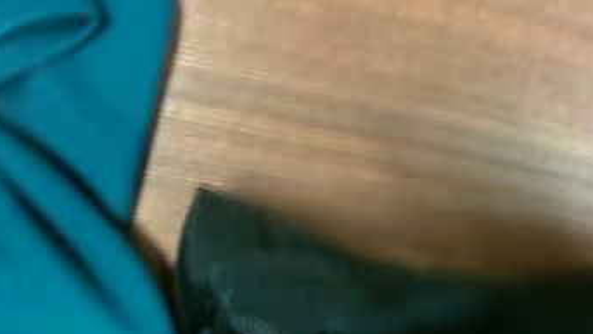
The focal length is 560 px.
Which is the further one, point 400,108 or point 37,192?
point 400,108

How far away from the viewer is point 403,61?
24.0cm

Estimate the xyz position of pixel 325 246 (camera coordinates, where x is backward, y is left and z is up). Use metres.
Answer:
(-0.241, -0.012, -0.034)

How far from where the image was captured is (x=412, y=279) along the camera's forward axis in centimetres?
24.5

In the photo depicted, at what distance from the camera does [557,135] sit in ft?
0.832

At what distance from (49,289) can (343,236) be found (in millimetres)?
117

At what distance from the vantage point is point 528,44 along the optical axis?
0.248 m

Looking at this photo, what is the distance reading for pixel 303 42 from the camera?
233mm

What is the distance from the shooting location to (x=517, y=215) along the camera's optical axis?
0.833 feet

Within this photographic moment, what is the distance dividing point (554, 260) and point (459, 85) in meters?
0.093

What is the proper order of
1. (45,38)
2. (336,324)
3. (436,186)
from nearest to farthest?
(45,38), (336,324), (436,186)

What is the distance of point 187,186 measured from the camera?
0.757 ft

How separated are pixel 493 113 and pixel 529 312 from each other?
0.297ft

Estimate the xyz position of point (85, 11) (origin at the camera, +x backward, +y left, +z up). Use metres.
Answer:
(-0.200, 0.076, 0.056)

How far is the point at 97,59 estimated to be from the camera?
0.692 ft

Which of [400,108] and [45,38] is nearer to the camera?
[45,38]

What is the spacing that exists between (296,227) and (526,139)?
4.37 inches

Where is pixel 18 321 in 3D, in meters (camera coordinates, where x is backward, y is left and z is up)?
(-0.208, 0.103, -0.057)

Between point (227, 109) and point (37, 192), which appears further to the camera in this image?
point (227, 109)

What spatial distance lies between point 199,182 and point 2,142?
0.243 ft

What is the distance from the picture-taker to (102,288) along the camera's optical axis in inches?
8.15

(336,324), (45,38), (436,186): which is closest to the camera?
(45,38)

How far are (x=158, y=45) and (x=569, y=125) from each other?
0.184 meters
